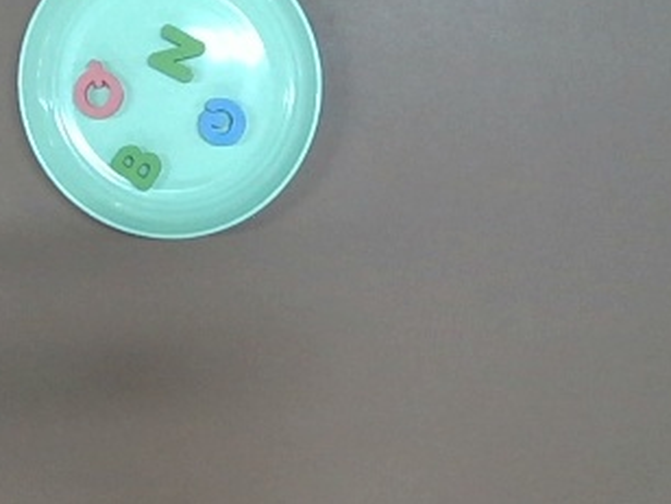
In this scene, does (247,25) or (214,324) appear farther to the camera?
(214,324)

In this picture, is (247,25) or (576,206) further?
(576,206)

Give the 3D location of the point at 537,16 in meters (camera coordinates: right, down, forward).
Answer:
(0.132, -0.157, 0.580)

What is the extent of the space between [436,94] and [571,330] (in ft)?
0.634

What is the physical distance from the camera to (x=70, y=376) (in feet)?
1.943

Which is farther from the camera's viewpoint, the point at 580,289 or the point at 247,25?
the point at 580,289

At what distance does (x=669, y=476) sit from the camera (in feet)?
2.126

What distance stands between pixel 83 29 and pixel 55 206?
0.122m

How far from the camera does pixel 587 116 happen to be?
1.954ft

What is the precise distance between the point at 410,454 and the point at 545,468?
3.92 inches

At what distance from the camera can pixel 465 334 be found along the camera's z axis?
24.19 inches

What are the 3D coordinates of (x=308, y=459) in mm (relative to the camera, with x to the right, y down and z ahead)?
(-21, 152, 620)

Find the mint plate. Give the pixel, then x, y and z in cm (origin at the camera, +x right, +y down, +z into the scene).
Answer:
(66, 145), at (-18.1, -7.2, 55.0)

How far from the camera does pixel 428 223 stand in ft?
1.962

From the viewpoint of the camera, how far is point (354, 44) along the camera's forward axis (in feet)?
1.879

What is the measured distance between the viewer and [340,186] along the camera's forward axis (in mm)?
588

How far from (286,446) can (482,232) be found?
0.681 ft

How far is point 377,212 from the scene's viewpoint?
1.947 feet
